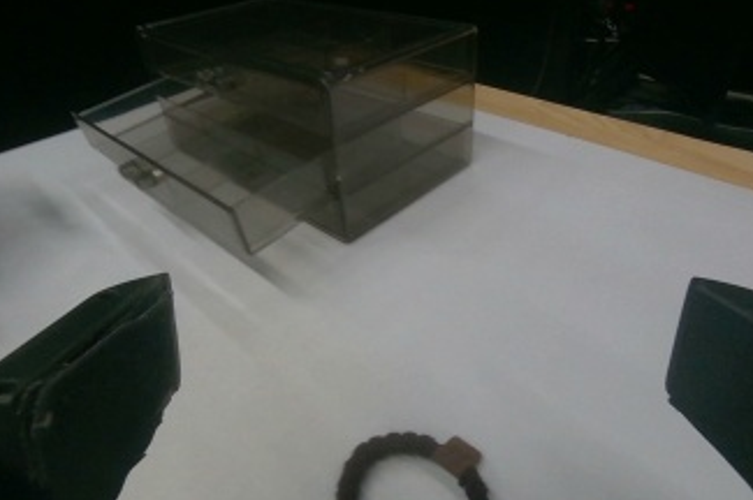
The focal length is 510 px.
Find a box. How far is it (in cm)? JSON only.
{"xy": [297, 121], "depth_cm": 29.4}
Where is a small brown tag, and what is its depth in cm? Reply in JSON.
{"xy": [457, 457], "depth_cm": 20.3}
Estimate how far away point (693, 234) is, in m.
0.303
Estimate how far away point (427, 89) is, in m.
0.318
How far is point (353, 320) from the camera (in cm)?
27.4
